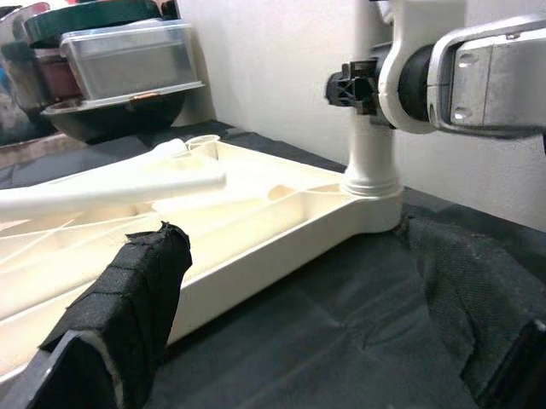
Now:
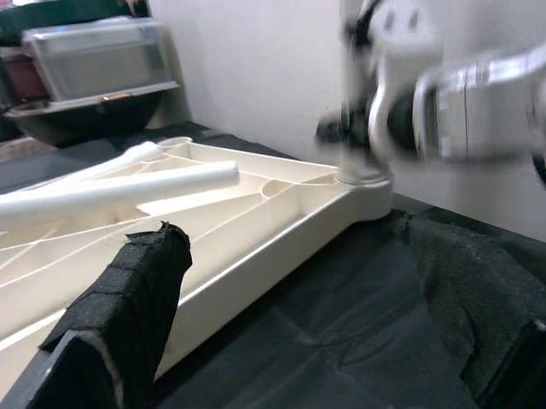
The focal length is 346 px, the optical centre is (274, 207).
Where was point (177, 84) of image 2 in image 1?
[202, 84]
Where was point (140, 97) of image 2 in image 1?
[167, 96]
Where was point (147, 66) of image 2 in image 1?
[174, 66]
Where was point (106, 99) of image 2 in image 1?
[135, 98]
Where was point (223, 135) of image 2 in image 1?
[247, 134]
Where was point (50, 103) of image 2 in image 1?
[83, 102]
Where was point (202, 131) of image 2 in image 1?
[227, 129]
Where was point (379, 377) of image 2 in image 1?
[402, 357]
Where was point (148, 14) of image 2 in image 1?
[177, 16]
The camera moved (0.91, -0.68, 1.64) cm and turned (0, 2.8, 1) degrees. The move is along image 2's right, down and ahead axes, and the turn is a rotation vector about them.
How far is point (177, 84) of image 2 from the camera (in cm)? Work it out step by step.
In image 1: (202, 84)
Lens distortion: small
With the camera's turn undone = (202, 84) rotated by (0, -2.8, -1) degrees = (182, 84)
Parallax in x = 182 - 177 = 5 px, too small to triangulate
Depth by eye: about 82.3 cm
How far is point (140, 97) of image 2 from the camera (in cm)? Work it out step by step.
In image 1: (167, 96)
Lens distortion: small
With the camera's turn undone = (167, 96) rotated by (0, -2.8, -1) degrees = (146, 96)
Parallax in x = 146 - 140 = 6 px, too small to triangulate
Depth by eye: about 78.7 cm
